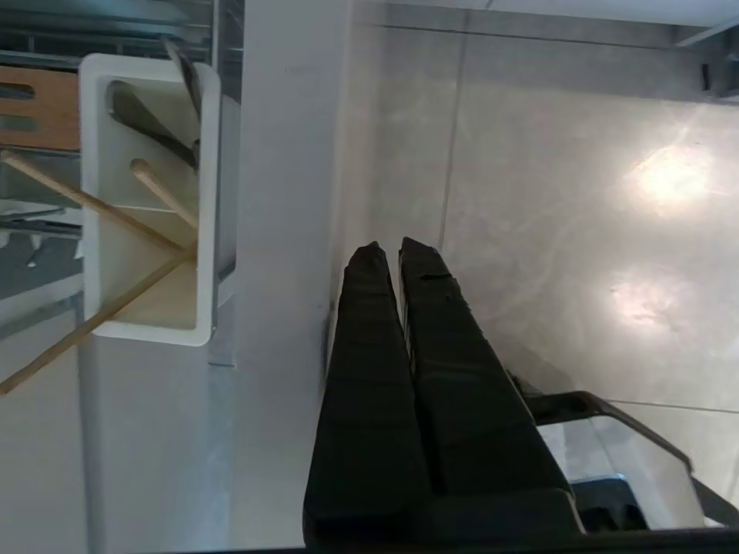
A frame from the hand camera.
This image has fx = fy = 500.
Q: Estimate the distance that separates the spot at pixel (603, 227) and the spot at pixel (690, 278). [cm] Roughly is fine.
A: approximately 18 cm
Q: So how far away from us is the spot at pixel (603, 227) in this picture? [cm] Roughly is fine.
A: approximately 86 cm
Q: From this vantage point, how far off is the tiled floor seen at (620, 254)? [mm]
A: approximately 869 mm
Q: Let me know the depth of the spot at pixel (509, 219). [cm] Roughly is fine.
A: approximately 86 cm
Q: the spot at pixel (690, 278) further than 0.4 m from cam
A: yes
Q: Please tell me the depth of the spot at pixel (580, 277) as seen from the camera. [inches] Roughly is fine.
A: approximately 35 in
